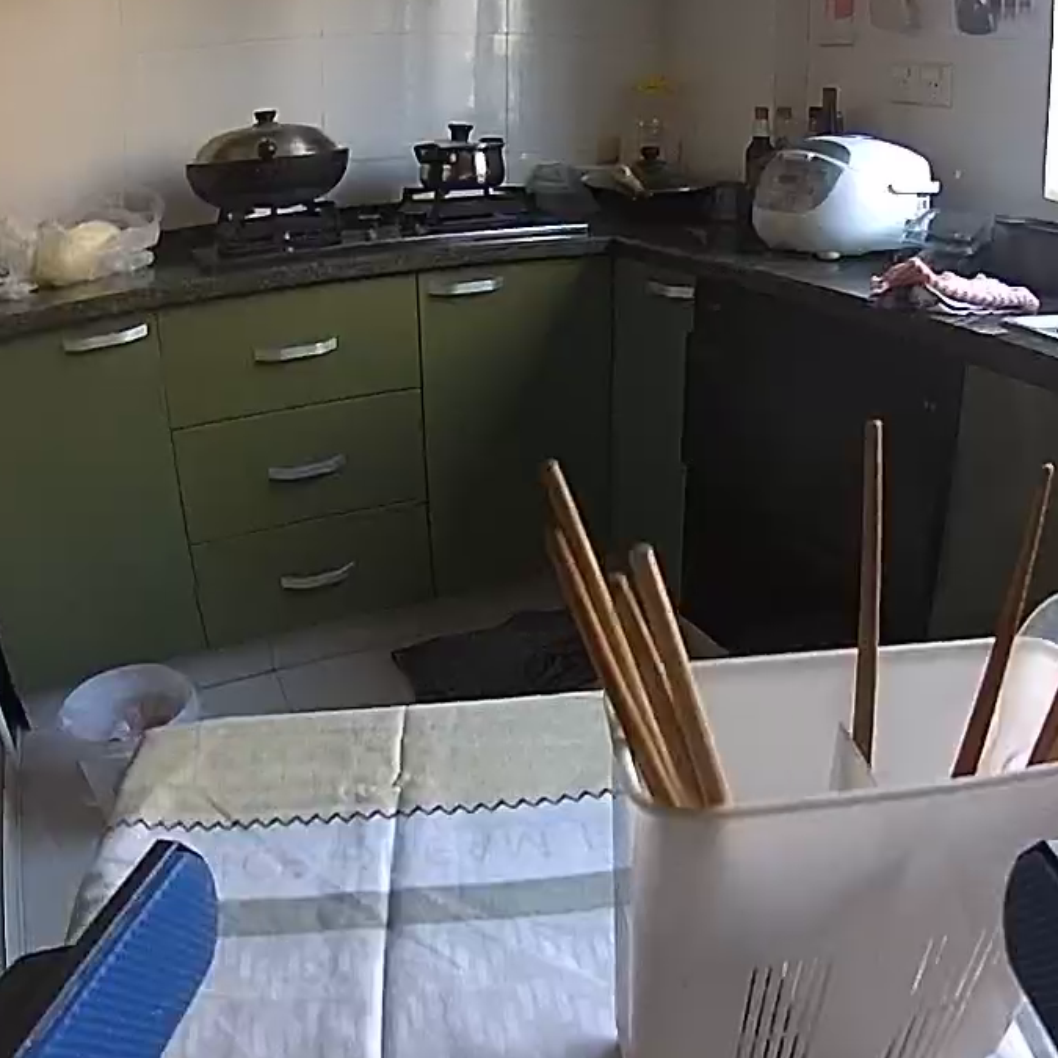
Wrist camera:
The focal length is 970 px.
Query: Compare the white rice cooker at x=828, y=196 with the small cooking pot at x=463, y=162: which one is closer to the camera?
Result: Depth-wise, of the white rice cooker at x=828, y=196 and the small cooking pot at x=463, y=162, the nearer is the white rice cooker.
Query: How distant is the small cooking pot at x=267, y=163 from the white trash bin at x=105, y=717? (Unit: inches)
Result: A string stretched from the white trash bin at x=105, y=717 to the small cooking pot at x=267, y=163 would measure 39.9 inches.
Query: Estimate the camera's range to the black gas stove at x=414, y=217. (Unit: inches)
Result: The camera sees the black gas stove at x=414, y=217 at a depth of 72.5 inches.
